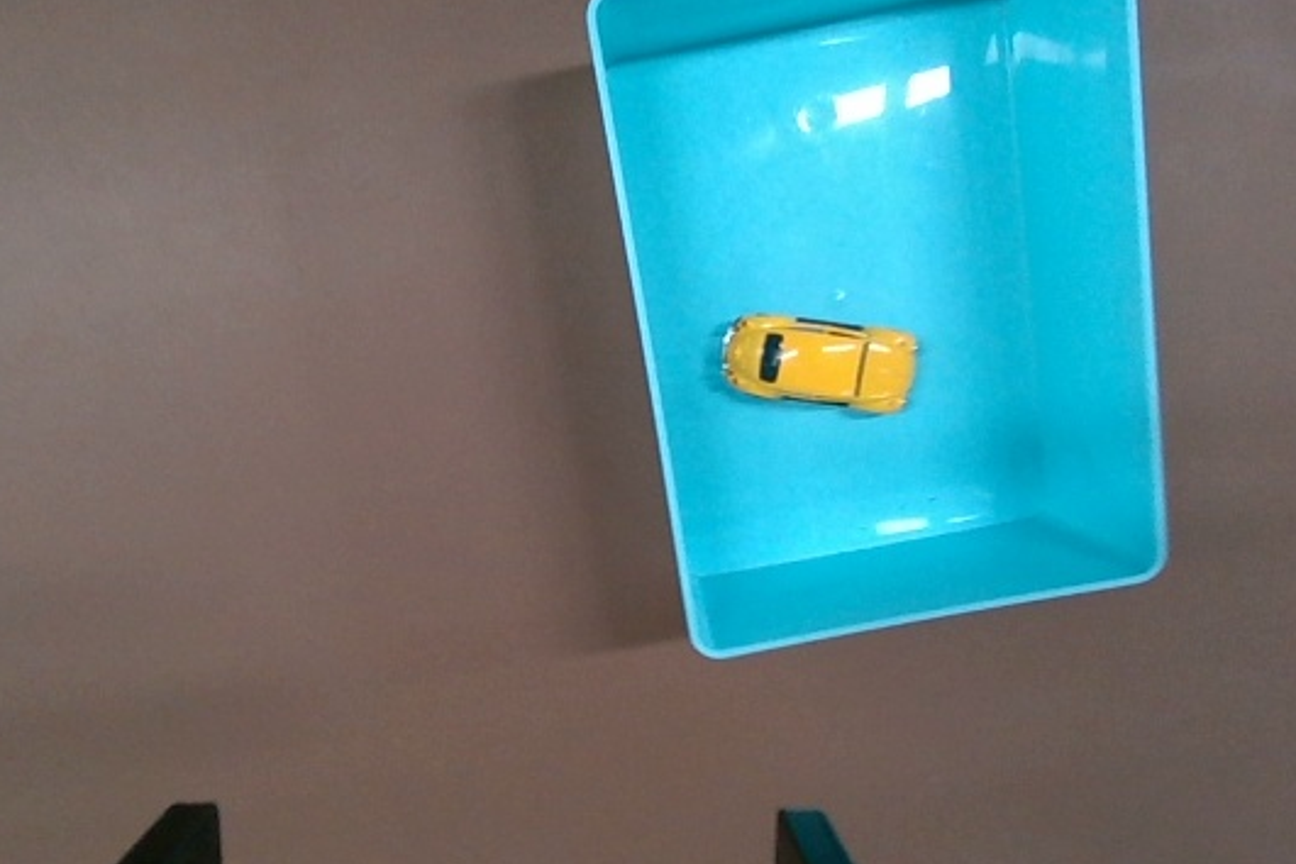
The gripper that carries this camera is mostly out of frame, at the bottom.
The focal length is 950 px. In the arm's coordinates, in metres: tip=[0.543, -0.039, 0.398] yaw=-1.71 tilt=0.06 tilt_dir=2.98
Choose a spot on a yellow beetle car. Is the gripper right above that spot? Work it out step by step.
Yellow beetle car: pixel (799, 360)
Spot straight below the gripper: (545, 467)
Offset right in the picture ≈ 0.141 m
Offset up in the picture ≈ 0.063 m
Picture right, in the arm's axes = (cos(yaw), sin(yaw)) = (cos(-1.71), sin(-1.71)) = (-0.139, -0.990)
Picture up, in the arm's axes = (-sin(yaw), cos(yaw)) = (0.990, -0.139)
Move = offset right × picture right + offset up × picture up = 0.141 × (-0.139, -0.990) + 0.063 × (0.990, -0.139) = (0.043, -0.148) m
New position = tip + move = (0.543, -0.039) + (0.043, -0.148) = (0.586, -0.187) m
Distance to move = √(0.043² + (-0.148)²) = 0.154 m
Lined up (within 0.02 m)? 0.154 ≥ 0.02, so no
